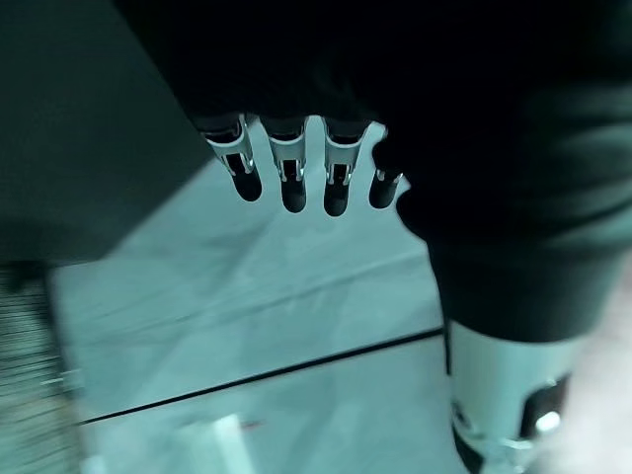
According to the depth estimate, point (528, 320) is 7.4 cm from the camera.
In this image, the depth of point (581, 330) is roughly 7.4 cm.
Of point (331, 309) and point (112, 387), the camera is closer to point (331, 309).
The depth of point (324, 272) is 28.7 cm.
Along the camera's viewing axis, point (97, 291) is 56.5 cm out.
